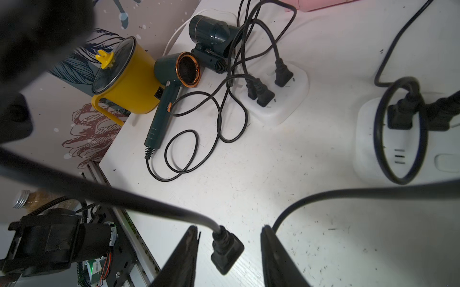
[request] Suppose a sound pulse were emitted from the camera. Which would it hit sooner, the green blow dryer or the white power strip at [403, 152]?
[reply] The white power strip
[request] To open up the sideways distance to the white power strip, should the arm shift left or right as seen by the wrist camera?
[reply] Left
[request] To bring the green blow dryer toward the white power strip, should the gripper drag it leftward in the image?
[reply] No
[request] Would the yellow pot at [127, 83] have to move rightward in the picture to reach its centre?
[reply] Yes
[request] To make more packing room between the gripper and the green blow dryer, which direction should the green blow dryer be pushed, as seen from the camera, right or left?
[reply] Left
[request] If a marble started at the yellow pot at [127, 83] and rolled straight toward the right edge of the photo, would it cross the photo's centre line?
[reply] Yes
